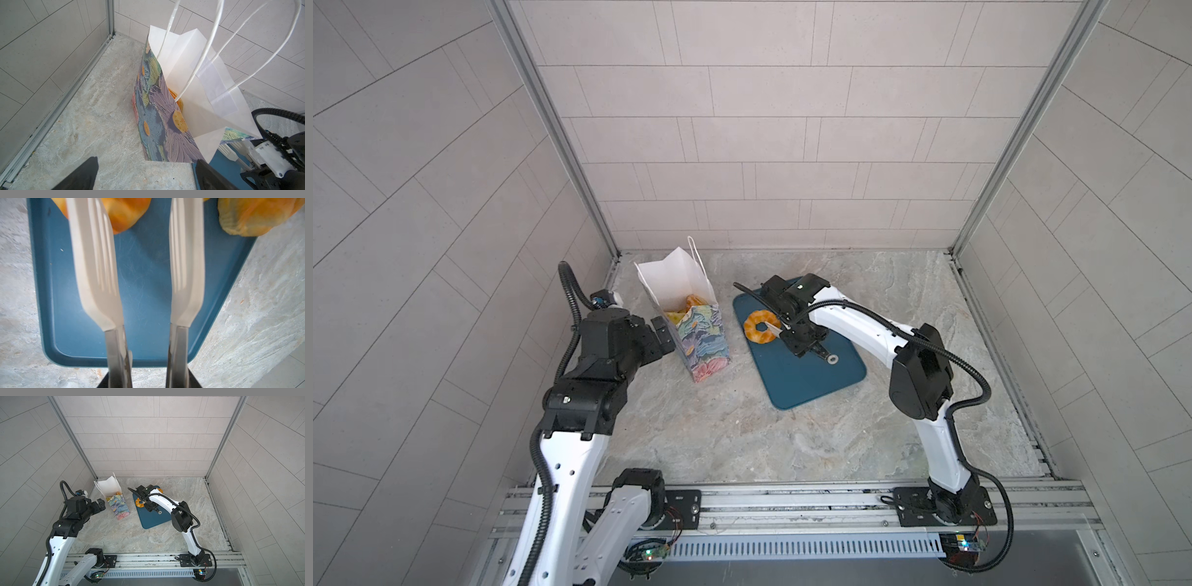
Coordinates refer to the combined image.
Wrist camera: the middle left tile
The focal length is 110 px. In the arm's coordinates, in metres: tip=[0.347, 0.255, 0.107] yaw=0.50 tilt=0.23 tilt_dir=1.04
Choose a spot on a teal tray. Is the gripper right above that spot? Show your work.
Teal tray: at (145, 280)
Where the gripper would land: (135, 315)
Error right in the image ≈ 0.015 m
Error up in the image ≈ 0.051 m
Image right, in the arm's axes = (cos(yaw), sin(yaw)) = (cos(0.50), sin(0.50)) = (0.878, 0.479)
Image up, in the arm's axes = (-sin(yaw), cos(yaw)) = (-0.479, 0.878)
Move = error right × image right + error up × image up = 0.015 × (0.878, 0.479) + 0.051 × (-0.479, 0.878) = (-0.011, 0.052) m
Target = tip + move = (0.347, 0.255) + (-0.011, 0.052) = (0.336, 0.307) m
Length of the move = √((-0.011)² + 0.052²) = 0.053 m
Lined up (within 0.02 m)? 0.053 ≥ 0.02, so no
